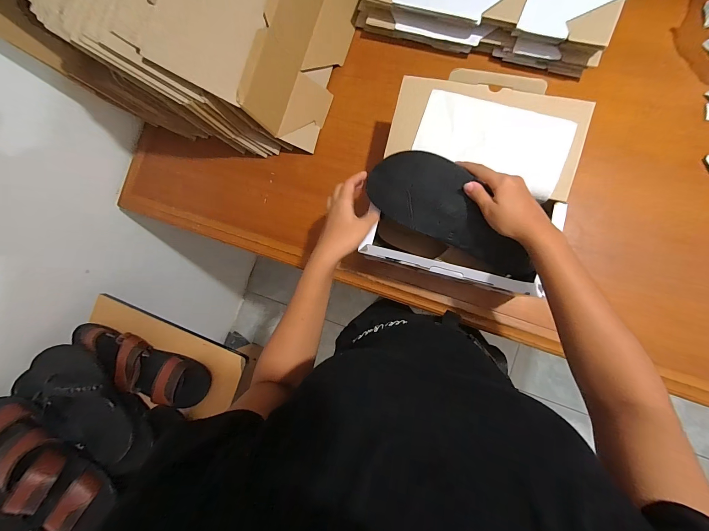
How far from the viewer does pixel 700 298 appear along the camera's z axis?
0.50 meters

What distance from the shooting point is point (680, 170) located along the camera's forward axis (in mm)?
512

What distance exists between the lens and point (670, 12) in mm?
532

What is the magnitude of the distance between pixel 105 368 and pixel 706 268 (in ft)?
3.77

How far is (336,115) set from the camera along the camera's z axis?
0.61m

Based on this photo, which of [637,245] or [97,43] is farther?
[637,245]

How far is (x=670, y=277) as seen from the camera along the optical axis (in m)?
0.51

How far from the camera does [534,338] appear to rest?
0.52 meters

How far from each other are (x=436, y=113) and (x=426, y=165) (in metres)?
0.11

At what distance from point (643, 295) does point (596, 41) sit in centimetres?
42.9

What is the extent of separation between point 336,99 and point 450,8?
24.8 cm

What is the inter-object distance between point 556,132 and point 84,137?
870 mm

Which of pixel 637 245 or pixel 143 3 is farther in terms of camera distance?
pixel 637 245

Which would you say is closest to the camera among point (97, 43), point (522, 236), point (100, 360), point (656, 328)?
point (522, 236)

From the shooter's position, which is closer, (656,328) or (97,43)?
(97,43)

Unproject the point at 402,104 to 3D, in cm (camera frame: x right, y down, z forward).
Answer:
(7.7, -25.6, 47.4)

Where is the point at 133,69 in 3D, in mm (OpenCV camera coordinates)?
(-323, -287, 438)

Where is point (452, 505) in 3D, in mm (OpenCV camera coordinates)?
(127, 311, 387)

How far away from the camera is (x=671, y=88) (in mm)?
518

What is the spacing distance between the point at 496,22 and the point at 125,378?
3.188ft

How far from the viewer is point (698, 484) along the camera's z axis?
232 millimetres

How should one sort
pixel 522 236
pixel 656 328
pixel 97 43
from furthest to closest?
pixel 656 328 > pixel 97 43 > pixel 522 236

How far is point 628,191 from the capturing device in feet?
1.73
